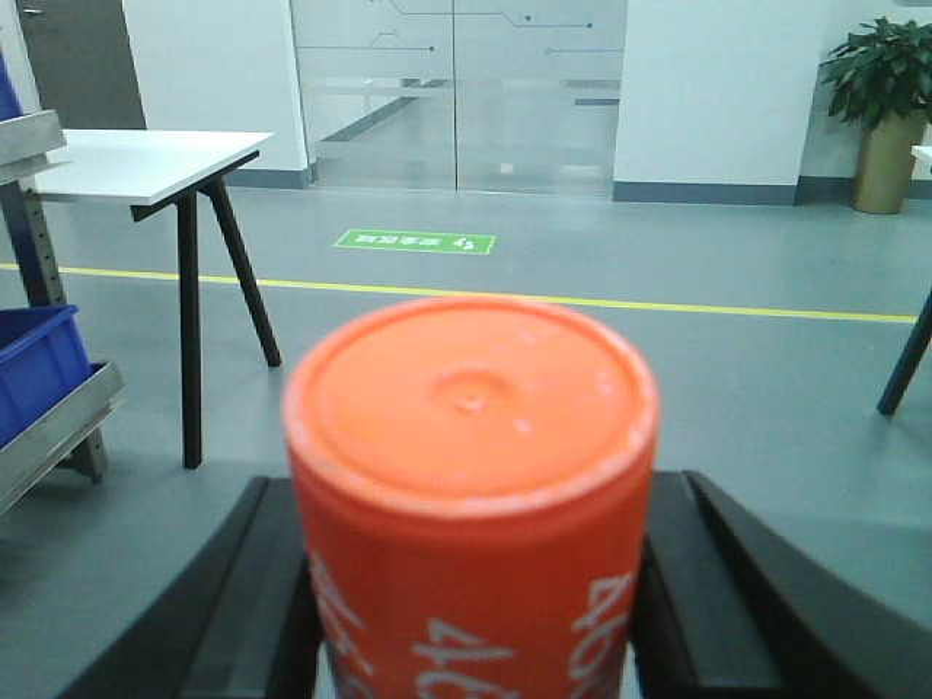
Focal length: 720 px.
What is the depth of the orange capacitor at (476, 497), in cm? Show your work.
True span: about 3.9 cm
Edges: (297, 497), (648, 497)
Apparent span = 648 - 297 = 351 px
Depth = focal length * true span / apparent span = 720 * 3.9 / 351 = 8.0 cm
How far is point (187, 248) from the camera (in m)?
1.708
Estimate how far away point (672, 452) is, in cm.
186.0
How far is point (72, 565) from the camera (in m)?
1.530
